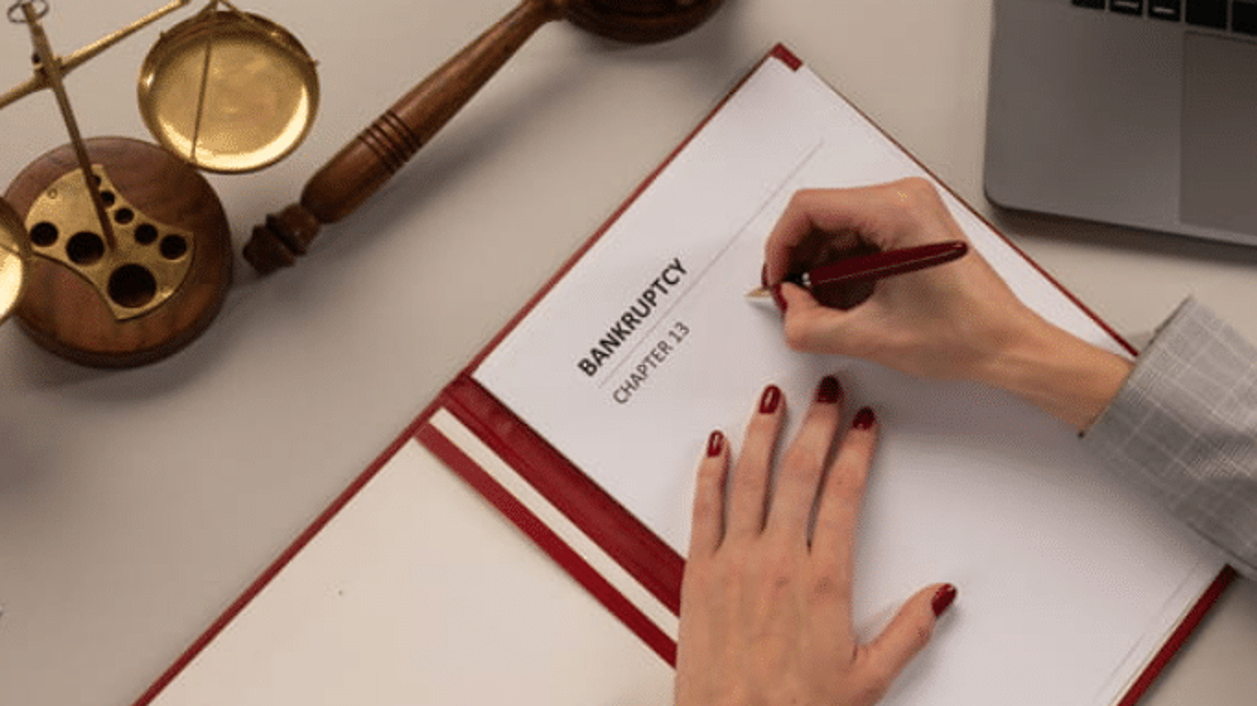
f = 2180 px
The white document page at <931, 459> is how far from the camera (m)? 0.99 m from the camera.
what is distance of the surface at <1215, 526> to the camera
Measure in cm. Looks like 99 cm.
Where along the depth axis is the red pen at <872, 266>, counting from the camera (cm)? About 94 cm.
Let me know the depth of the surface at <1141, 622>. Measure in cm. I'd estimate 99 cm.
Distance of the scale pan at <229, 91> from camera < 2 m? Yes
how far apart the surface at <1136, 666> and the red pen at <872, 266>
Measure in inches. About 9 in, straight-line.
